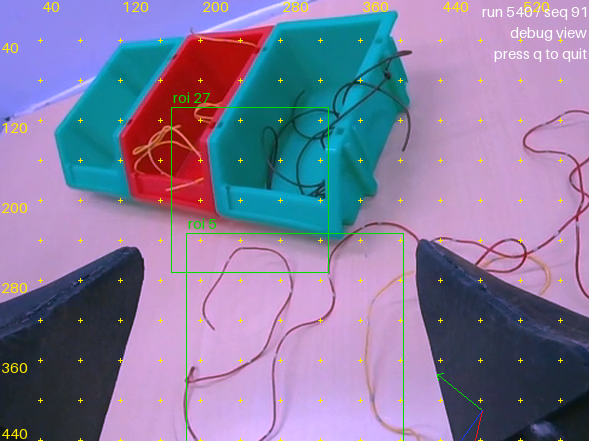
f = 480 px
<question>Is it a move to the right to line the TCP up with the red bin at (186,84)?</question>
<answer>Nope</answer>
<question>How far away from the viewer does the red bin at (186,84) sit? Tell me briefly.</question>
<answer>49.8 cm or so.</answer>
